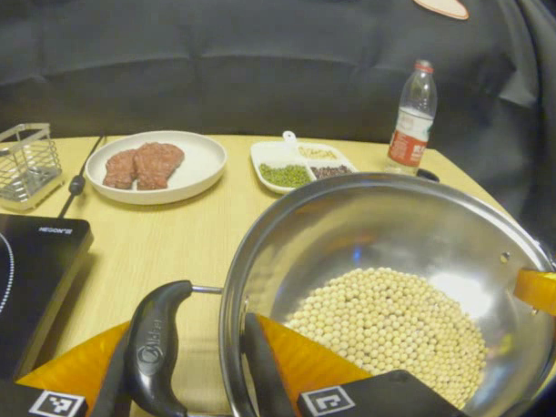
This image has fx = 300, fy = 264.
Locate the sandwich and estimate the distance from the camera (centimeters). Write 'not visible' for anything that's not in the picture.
not visible
is there a pot here
Yes
